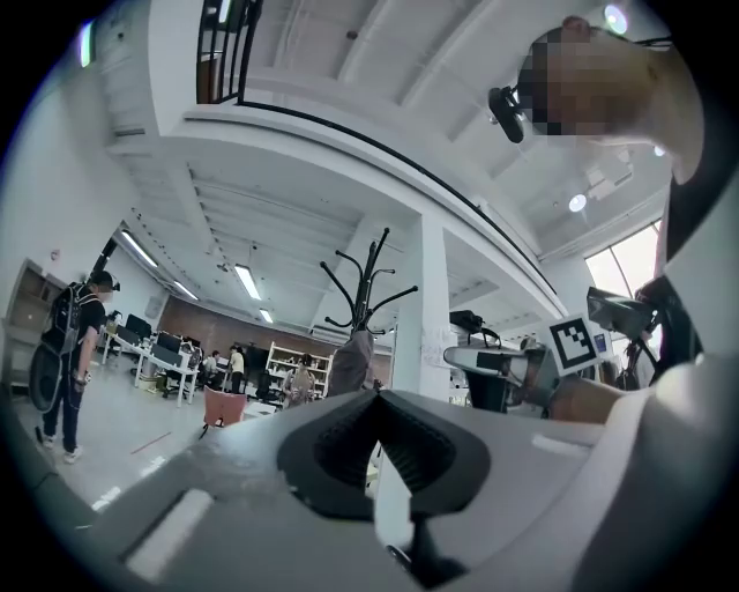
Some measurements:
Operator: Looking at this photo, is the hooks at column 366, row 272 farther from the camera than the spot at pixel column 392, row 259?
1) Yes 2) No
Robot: 2
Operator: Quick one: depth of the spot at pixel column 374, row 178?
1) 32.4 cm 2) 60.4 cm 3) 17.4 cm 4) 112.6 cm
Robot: 4
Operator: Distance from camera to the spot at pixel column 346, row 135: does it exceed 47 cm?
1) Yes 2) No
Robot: 1
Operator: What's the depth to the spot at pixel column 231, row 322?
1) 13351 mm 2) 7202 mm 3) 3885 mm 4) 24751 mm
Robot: 3
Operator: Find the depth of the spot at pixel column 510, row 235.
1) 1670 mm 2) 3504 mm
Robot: 2
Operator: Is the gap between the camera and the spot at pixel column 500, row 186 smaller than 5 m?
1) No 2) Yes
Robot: 2
